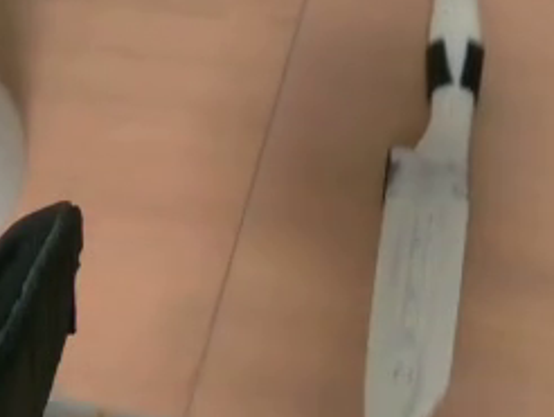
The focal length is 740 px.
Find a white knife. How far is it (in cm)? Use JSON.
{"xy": [429, 170], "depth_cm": 37.3}
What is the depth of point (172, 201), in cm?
38.3
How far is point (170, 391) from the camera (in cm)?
34.2
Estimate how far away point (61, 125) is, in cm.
41.7
